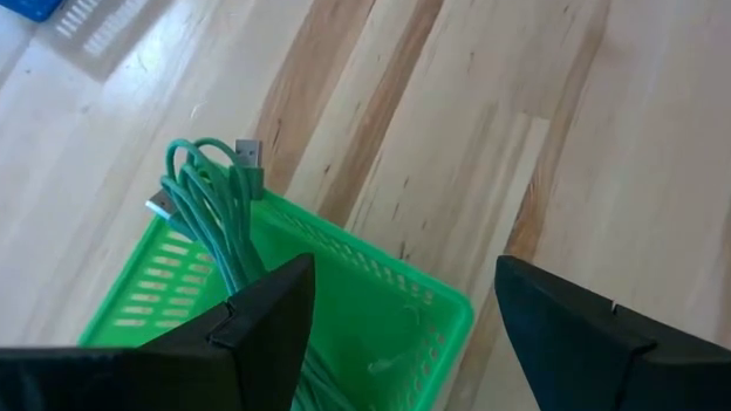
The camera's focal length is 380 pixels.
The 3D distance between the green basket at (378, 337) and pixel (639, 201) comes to 15.7cm.
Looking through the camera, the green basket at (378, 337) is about 20.1cm away.
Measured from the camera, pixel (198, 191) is 16.2cm away.
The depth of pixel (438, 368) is 14.8cm.
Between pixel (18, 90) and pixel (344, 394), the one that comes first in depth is pixel (344, 394).
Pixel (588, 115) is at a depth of 21.5cm.
